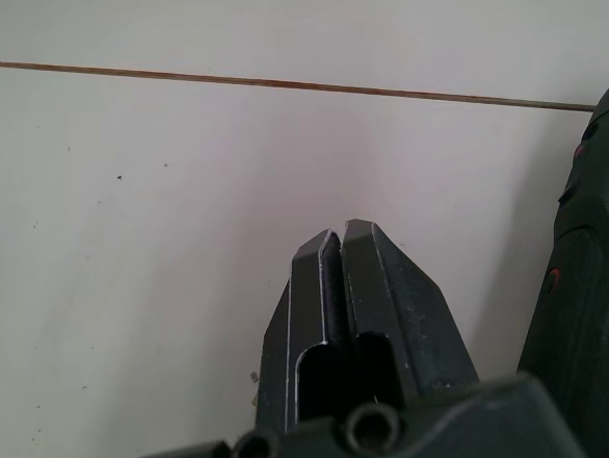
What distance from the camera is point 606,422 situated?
62 millimetres

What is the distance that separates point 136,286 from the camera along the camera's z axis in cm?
12.1

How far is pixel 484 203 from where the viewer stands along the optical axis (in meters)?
0.11

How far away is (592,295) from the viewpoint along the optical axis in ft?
0.23

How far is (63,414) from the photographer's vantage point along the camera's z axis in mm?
109

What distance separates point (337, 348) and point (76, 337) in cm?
9.0

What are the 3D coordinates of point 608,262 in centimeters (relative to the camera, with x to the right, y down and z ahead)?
(5.5, 0.6, 7.3)

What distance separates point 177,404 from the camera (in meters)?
0.10

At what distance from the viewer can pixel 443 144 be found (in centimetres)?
12.3

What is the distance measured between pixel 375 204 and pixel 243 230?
0.131ft

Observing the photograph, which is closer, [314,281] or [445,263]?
[314,281]

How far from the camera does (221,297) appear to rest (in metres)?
0.12

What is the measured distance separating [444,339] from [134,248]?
100 mm

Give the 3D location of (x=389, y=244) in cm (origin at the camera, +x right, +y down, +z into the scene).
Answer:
(1.6, 0.3, 7.7)

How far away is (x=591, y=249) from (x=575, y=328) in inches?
0.66

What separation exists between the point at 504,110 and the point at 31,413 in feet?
0.54

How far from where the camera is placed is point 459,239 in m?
0.11

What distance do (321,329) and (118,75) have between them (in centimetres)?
14.3

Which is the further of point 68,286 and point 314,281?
point 68,286

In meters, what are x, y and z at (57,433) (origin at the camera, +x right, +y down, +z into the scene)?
(-0.066, 0.055, 0.107)

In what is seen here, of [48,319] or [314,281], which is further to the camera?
[48,319]
